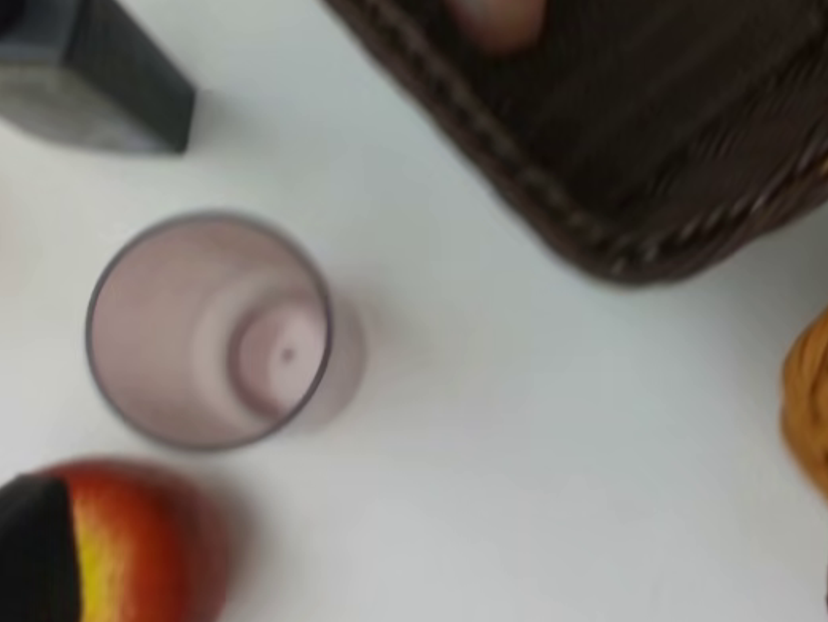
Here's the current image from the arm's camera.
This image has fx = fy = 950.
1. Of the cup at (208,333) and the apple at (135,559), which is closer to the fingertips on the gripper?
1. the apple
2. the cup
1. the apple
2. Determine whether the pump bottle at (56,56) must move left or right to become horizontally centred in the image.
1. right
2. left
1. right
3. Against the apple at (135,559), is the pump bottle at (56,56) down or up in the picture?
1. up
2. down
1. up
